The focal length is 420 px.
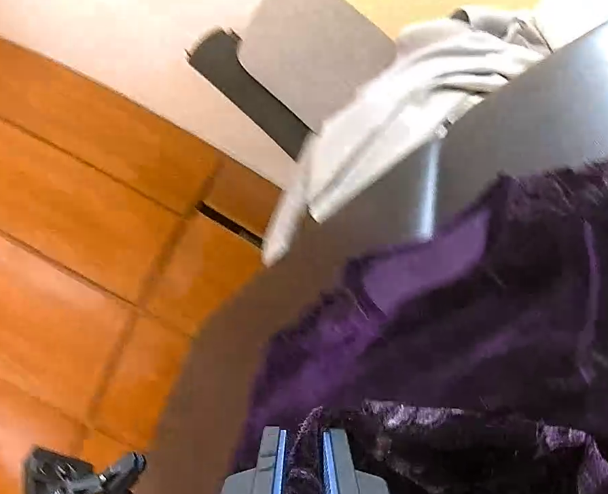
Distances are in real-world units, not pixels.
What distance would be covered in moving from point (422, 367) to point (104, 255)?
118.9 cm

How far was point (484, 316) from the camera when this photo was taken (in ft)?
0.742

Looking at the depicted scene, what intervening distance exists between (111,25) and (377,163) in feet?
3.924

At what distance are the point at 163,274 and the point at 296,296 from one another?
2.714 feet

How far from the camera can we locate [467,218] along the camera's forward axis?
317 millimetres

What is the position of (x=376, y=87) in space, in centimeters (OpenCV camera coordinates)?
(15.2, -34.5, 84.1)

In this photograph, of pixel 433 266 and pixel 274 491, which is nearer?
pixel 274 491

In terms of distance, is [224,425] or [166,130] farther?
[166,130]

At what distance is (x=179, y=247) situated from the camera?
1352 millimetres

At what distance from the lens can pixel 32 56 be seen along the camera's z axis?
1320 mm

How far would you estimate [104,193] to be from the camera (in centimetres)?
128.3

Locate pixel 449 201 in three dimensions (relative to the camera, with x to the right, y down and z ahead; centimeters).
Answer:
(13.8, -4.7, 38.4)

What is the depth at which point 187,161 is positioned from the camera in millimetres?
1525

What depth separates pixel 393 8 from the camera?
0.826 meters

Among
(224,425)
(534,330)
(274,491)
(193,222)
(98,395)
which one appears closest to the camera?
(274,491)

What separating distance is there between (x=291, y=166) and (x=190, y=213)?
43.8 cm

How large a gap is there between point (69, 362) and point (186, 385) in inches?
17.34

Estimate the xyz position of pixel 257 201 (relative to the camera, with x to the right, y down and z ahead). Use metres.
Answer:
(-0.176, -0.178, 1.607)

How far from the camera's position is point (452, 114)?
0.680 meters

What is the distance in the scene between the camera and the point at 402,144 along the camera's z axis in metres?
0.724

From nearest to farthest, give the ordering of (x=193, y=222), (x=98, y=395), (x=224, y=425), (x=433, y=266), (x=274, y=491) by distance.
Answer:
1. (x=274, y=491)
2. (x=433, y=266)
3. (x=224, y=425)
4. (x=98, y=395)
5. (x=193, y=222)

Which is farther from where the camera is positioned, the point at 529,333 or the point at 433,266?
the point at 433,266

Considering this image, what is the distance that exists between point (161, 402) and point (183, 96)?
3.578ft
